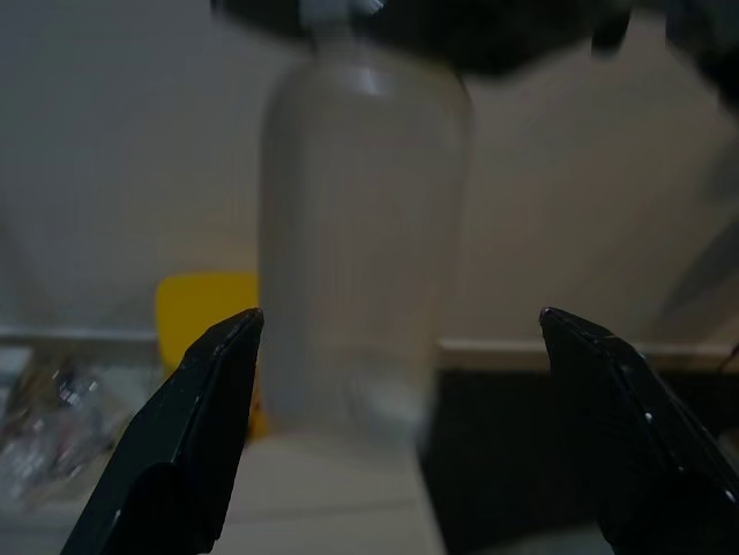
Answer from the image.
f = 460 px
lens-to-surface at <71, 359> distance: 36 in
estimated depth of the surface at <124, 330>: 37 in
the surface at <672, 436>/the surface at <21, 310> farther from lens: the surface at <21, 310>
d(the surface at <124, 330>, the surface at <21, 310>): 7 in
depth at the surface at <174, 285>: 33 in
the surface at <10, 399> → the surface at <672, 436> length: 41 in
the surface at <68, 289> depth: 34 in
